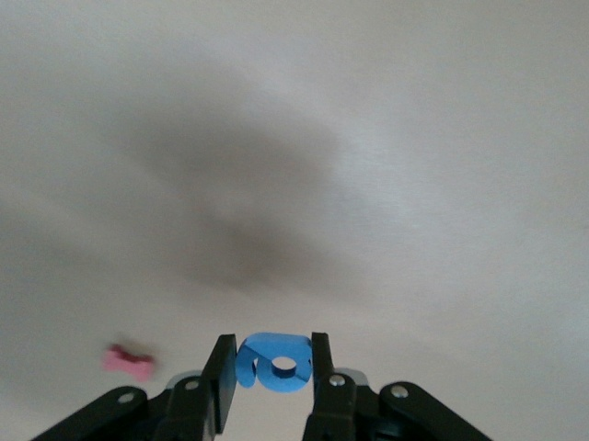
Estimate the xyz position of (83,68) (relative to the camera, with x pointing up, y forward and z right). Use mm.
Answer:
(91, 207, -125)

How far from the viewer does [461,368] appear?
0.810ft

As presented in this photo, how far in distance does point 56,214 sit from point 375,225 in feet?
0.664

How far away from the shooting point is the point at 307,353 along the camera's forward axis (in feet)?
0.492

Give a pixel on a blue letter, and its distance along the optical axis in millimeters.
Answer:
(271,362), 150 millimeters

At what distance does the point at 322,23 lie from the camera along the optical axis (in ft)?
0.674

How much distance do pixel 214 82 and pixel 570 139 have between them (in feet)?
0.725

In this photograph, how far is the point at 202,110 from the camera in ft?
0.699

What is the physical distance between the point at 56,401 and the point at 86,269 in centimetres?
10.0

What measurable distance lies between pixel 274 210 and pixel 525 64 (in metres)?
0.175

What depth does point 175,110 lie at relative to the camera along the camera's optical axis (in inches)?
8.38

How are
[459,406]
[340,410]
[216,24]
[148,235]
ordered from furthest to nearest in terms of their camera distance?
[459,406] → [148,235] → [216,24] → [340,410]

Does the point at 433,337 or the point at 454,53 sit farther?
the point at 433,337

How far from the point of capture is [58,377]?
9.56 inches

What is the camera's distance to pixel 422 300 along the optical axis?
0.237 m

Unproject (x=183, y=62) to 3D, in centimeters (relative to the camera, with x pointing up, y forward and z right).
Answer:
(9.4, 20.8, -6.6)

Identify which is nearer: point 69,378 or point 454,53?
point 454,53

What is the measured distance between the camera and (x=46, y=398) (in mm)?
246
